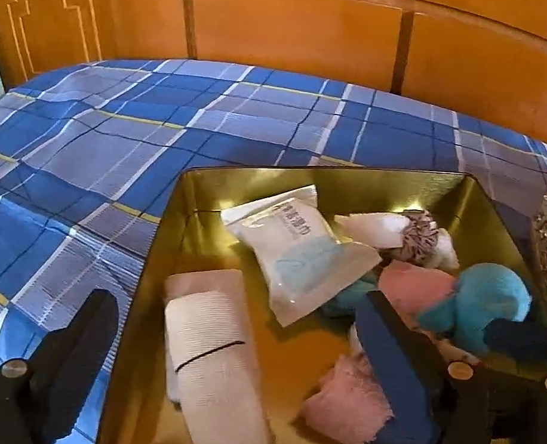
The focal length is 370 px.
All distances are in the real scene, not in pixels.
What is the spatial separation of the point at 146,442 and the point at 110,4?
0.85 m

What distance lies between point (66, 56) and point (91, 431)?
4.851 feet

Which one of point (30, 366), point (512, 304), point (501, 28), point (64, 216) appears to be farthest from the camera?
point (501, 28)

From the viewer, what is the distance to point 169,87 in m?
0.55

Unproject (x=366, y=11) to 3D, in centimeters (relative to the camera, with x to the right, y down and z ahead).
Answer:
(15.3, -32.0, 48.8)

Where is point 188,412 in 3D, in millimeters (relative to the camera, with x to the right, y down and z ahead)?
(-43, 104, 177)

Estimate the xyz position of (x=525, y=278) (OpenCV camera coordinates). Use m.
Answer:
(0.192, 0.047, 0.229)

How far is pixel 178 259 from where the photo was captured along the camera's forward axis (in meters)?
0.29

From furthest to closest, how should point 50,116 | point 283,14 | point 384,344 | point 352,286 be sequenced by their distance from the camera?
point 283,14 → point 50,116 → point 352,286 → point 384,344

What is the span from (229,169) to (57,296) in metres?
0.18

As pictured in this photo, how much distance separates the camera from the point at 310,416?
188 mm

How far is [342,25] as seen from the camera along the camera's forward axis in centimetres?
51.8

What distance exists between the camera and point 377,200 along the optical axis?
334 millimetres

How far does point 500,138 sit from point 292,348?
0.45 m

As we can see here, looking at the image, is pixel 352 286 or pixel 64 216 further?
pixel 64 216

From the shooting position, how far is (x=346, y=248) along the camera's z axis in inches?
10.09

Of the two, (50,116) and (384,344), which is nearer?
(384,344)

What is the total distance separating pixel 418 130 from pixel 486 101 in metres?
0.17

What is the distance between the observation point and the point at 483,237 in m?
0.29

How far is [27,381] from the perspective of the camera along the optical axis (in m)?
0.06

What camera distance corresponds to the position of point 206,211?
33.5 centimetres

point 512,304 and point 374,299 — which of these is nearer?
point 374,299

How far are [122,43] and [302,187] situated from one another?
628 mm
